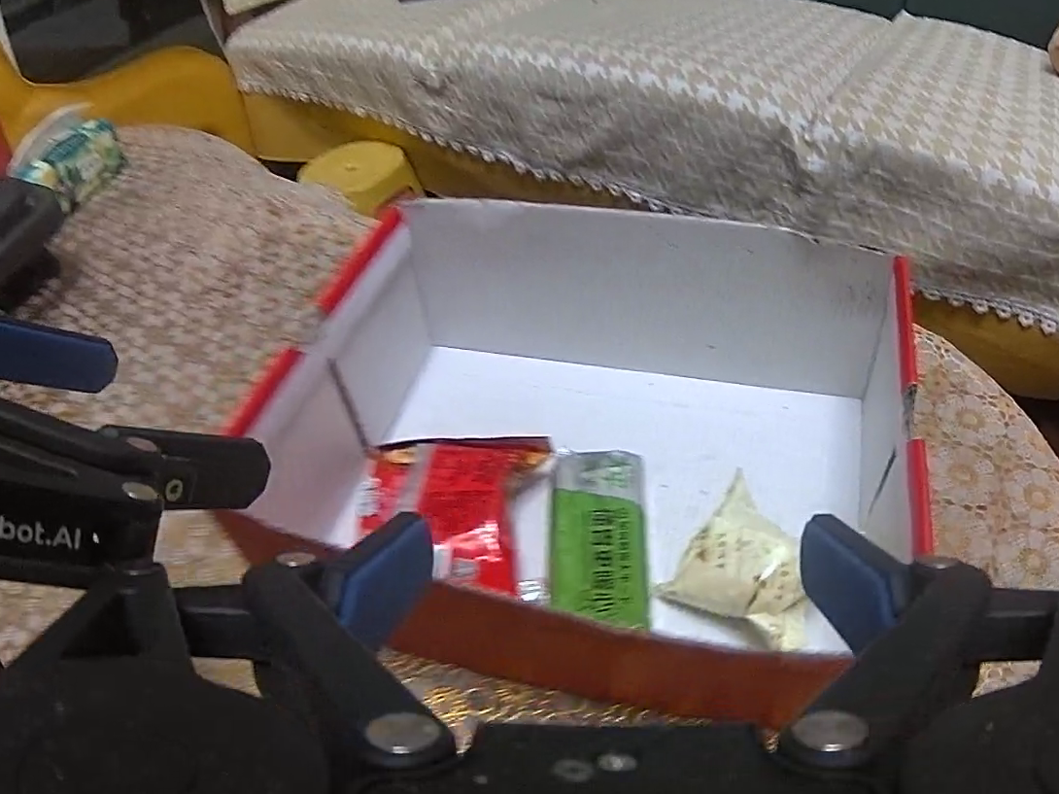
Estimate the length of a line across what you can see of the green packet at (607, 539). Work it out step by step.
Actual size: about 4.4 cm
Endpoints: (550, 539), (645, 539)
Size in the image = 645 - 550 = 95 px
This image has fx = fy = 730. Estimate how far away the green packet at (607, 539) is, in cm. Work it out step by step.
Depth = focal length * actual size / size in the image = 730 * 4.4 / 95 = 33.8 cm
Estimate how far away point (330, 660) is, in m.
0.066
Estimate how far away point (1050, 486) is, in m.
0.361
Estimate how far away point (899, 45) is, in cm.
105.5
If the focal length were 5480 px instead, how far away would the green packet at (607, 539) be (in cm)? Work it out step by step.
Depth = focal length * actual size / size in the image = 5480 * 4.4 / 95 = 253.8 cm
